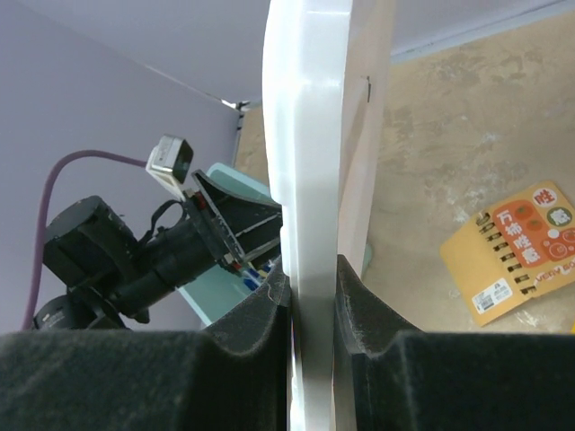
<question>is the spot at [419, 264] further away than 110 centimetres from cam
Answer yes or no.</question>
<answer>no</answer>
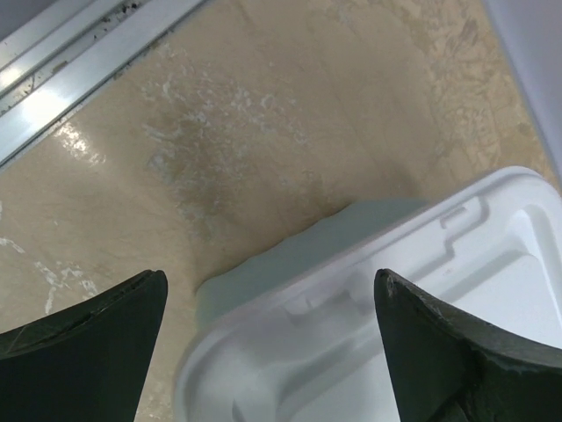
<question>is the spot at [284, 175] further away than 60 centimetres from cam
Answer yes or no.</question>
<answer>no</answer>
